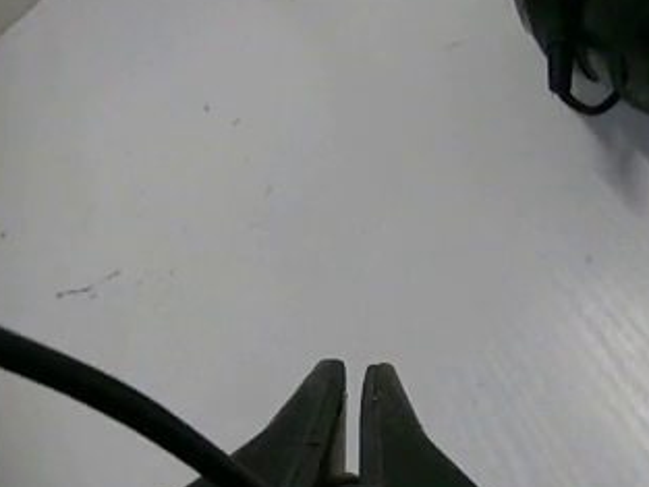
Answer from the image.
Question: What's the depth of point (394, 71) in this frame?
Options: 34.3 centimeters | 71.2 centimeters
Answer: 34.3 centimeters

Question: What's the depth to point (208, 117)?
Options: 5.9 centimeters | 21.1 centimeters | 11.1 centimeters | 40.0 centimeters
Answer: 40.0 centimeters

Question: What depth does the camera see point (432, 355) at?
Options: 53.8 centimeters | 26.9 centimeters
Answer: 26.9 centimeters

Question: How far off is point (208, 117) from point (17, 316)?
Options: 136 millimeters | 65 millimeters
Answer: 136 millimeters

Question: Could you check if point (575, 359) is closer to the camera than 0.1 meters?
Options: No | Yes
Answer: No

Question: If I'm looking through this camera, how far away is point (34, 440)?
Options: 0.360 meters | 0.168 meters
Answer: 0.360 meters

